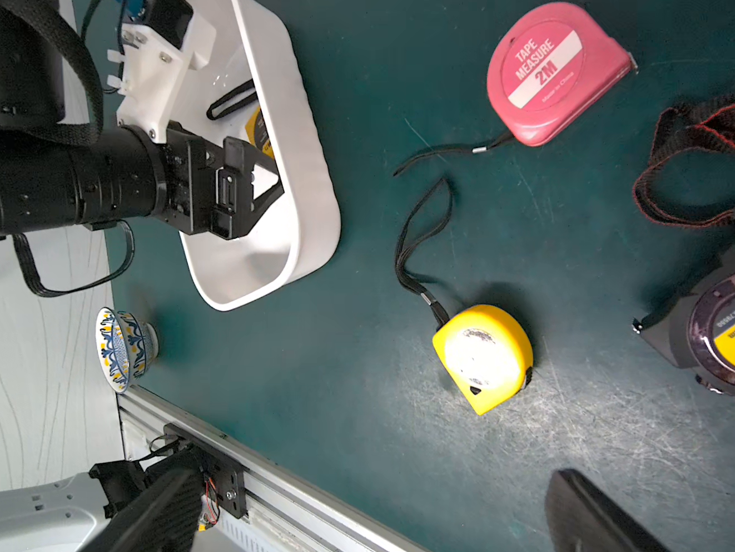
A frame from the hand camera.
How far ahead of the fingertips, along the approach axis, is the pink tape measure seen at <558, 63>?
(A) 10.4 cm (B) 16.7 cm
B
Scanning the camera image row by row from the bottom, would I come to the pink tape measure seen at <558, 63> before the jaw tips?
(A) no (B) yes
A
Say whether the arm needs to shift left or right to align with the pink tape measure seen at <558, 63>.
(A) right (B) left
A
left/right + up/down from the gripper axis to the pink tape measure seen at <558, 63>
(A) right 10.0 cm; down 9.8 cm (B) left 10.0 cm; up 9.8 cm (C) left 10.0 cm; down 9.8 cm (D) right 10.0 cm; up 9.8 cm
D
